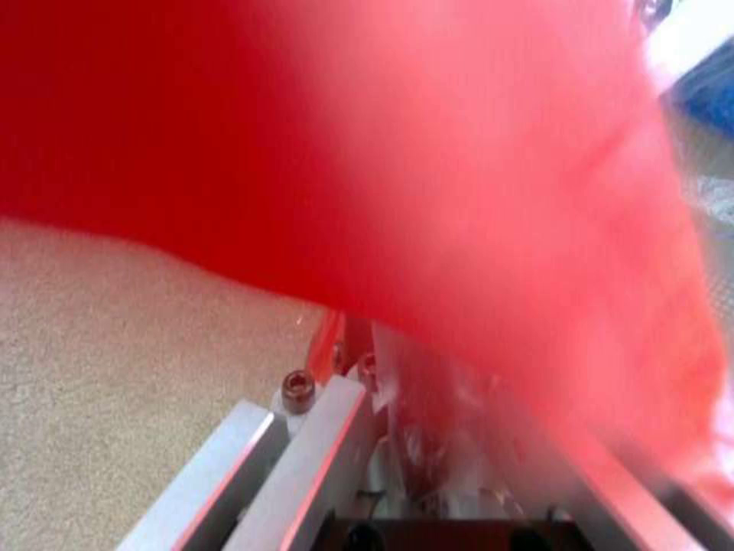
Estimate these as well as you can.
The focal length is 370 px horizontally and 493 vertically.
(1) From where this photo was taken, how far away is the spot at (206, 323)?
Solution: 0.41 m.
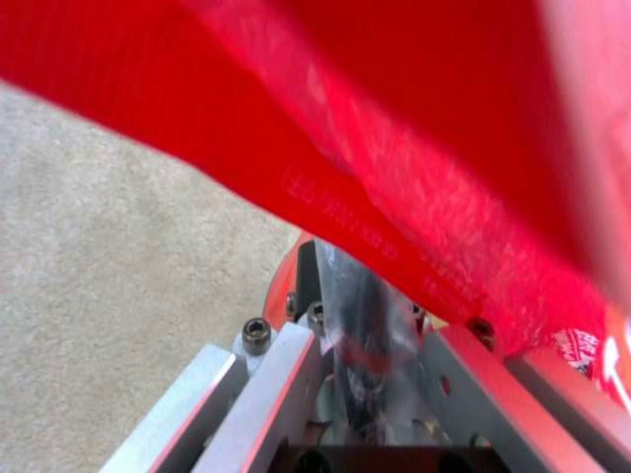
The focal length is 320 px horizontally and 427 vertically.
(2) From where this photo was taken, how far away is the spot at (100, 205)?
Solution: 0.41 m.
